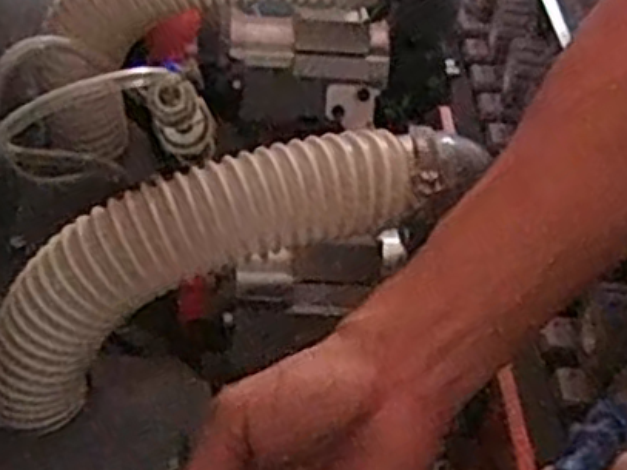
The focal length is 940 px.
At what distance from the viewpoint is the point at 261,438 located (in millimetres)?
402

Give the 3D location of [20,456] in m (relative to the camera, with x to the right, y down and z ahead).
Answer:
(-0.151, 0.115, 0.484)

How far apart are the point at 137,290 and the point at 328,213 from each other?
100 millimetres

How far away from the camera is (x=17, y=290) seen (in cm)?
46.7

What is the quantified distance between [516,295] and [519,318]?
0.011m

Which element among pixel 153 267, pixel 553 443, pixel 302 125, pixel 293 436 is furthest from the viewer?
pixel 302 125

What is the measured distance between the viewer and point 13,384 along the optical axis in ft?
1.555

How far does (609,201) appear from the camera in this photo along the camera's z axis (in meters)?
0.404

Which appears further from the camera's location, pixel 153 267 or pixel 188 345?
pixel 188 345

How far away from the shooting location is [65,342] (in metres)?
0.463

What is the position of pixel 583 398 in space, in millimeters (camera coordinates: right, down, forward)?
(144, 87, 512)

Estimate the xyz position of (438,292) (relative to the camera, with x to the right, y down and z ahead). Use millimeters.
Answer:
(54, 25, 411)

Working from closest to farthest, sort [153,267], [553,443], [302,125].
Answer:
1. [153,267]
2. [553,443]
3. [302,125]

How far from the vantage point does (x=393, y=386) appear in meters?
0.408

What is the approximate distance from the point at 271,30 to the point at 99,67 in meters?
0.133

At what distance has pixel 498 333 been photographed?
41.3 centimetres

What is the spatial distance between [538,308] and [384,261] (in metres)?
0.159

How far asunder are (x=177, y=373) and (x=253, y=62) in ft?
0.785

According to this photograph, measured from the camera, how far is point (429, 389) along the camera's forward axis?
41.0cm

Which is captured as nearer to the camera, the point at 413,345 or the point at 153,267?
the point at 413,345

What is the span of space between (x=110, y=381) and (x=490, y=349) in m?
0.218

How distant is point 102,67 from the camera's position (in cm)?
60.0

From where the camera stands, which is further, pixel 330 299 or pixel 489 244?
pixel 330 299
